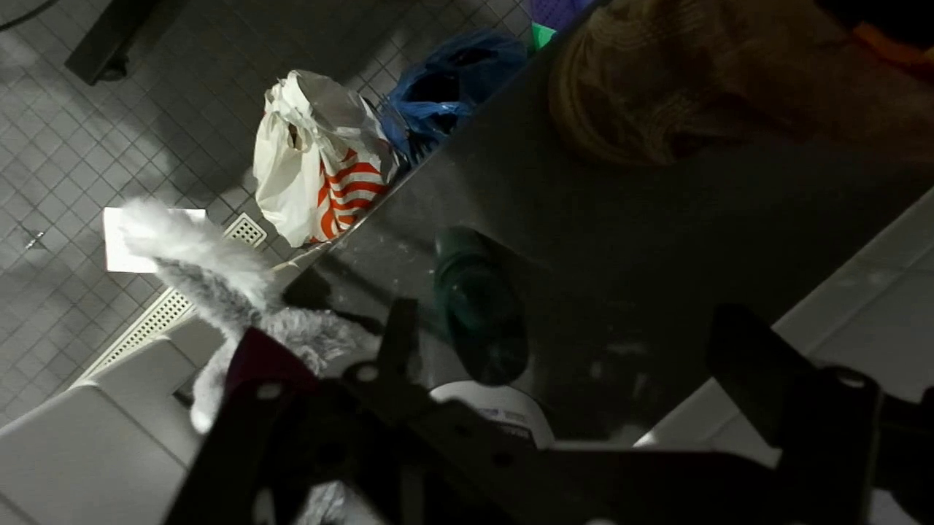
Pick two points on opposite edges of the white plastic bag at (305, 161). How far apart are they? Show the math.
Physical span: about 30.0 cm
Opposite edges: (258, 204), (367, 105)
Span in the image = sqrt((367 - 258)^2 + (204 - 105)^2) = 147 px
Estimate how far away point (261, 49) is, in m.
1.113
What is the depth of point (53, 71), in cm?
108.9
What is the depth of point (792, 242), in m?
0.301
